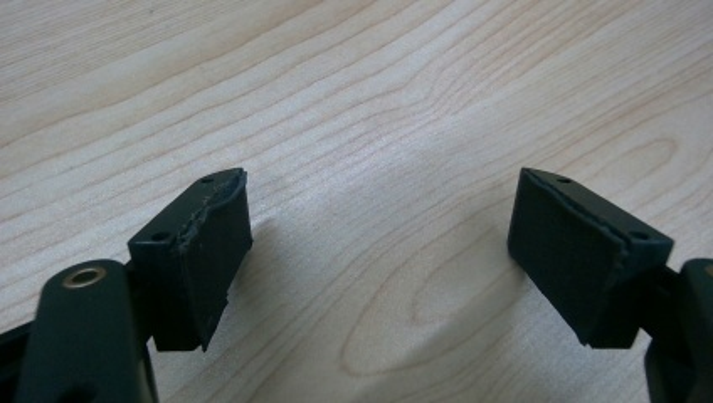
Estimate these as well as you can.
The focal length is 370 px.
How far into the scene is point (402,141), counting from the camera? Estimated at 117 mm.
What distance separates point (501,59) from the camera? 132 mm or so.
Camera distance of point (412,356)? The depth is 90 mm.
